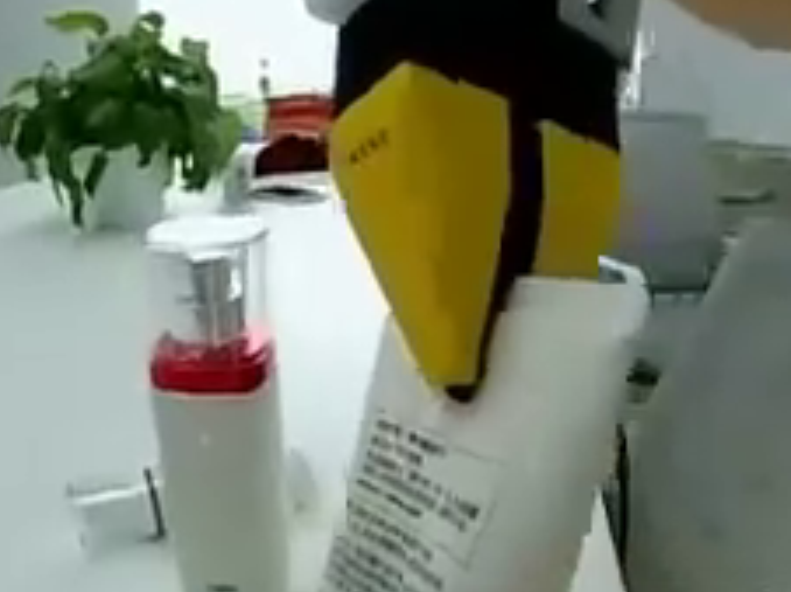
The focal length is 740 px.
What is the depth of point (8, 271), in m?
0.850
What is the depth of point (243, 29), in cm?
245.8
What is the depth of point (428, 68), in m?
0.109
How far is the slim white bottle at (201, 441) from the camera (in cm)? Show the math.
Physical size ≈ 4.0 cm
Edges: (158, 445), (281, 435)
Apparent size = sqrt((281 - 158)^2 + (445 - 435)^2) = 123 px
Distance = focal length * physical size / apparent size = 740 * 4.0 / 123 = 24.1 cm
